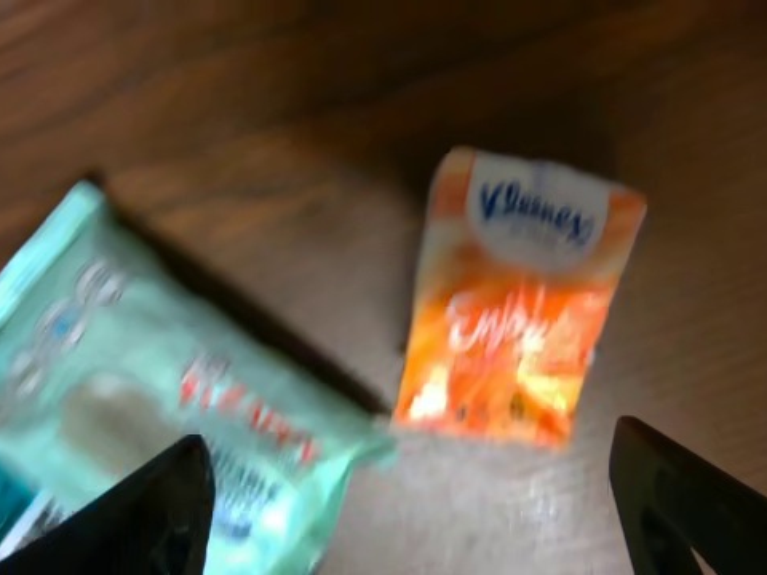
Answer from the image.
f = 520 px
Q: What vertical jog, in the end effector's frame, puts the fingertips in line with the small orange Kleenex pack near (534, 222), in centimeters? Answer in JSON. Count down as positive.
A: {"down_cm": -3.3}
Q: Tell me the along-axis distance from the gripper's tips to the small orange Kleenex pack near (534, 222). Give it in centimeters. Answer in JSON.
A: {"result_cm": 4.9}
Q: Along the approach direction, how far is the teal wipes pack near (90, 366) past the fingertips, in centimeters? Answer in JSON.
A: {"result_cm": 4.5}
